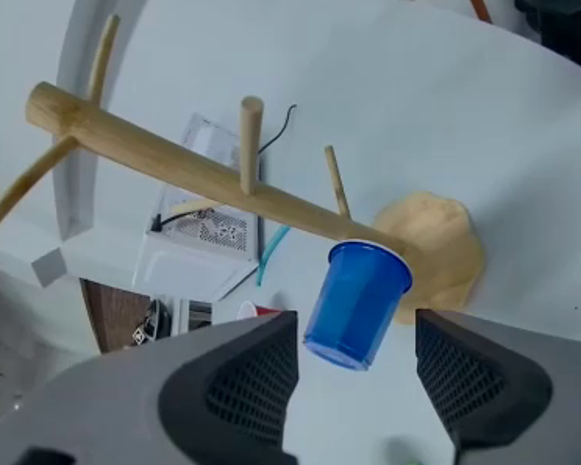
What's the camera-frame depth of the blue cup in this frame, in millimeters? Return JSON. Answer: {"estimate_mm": 147}
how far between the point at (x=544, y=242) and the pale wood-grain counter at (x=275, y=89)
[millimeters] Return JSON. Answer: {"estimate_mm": null}
